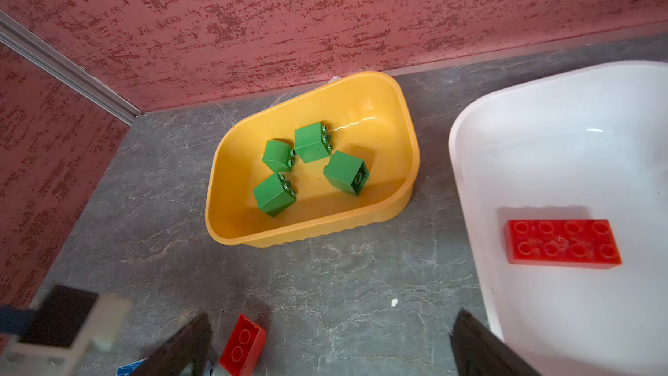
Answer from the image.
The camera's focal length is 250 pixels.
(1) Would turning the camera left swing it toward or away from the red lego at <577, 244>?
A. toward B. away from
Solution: B
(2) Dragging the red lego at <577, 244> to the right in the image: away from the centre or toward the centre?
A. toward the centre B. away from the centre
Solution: B
